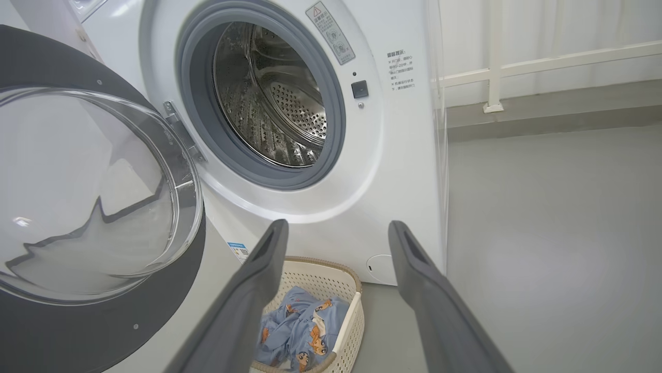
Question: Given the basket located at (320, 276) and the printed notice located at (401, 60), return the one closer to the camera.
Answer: The printed notice

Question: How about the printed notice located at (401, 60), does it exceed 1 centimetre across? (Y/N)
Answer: Y

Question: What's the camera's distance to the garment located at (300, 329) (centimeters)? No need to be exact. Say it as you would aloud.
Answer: Forty-eight centimetres

